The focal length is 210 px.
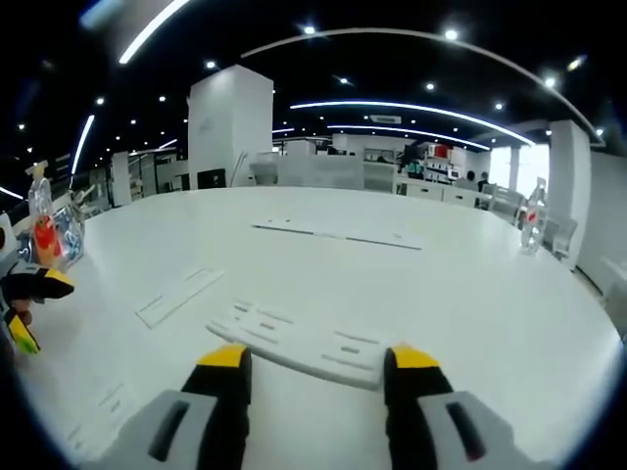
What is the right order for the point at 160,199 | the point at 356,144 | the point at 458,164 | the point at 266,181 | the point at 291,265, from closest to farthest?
1. the point at 291,265
2. the point at 160,199
3. the point at 266,181
4. the point at 458,164
5. the point at 356,144

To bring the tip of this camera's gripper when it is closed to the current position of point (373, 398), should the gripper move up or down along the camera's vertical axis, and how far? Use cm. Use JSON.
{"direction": "down", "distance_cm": 3.2}

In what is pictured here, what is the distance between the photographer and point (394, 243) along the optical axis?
0.316 m

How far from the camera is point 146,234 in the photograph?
361mm

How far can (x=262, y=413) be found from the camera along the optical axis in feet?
0.280

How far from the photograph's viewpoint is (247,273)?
0.746ft

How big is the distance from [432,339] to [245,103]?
3.171 metres

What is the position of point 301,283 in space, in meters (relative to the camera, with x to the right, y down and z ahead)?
(-0.015, 0.034, 0.211)

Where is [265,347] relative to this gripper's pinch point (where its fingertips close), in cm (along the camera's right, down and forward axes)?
(-4.7, 1.3, 0.5)

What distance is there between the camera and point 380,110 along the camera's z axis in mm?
4367

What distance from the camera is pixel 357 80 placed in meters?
2.962

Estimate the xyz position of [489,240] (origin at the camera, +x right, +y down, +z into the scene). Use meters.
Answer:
(0.404, -0.023, 0.354)

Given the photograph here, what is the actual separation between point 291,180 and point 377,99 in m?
4.253

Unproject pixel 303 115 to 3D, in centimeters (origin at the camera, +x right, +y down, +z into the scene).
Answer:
(-34.3, -380.3, 489.1)

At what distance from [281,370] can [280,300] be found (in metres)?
0.077

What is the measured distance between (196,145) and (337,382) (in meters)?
3.263

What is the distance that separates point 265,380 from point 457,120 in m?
6.209

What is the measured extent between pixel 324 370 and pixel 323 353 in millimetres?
14

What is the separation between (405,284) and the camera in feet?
0.687

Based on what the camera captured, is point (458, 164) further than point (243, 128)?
Yes

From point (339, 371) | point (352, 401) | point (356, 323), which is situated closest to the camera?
point (352, 401)

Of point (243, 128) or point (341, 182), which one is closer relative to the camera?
point (341, 182)

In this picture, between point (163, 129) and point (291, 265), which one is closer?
point (291, 265)

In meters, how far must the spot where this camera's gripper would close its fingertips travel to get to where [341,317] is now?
0.038

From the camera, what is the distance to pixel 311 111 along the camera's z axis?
15.442ft

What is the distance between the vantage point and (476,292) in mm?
185

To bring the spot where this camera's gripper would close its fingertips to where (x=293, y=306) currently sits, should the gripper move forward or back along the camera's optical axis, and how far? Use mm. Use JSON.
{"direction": "forward", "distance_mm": 49}
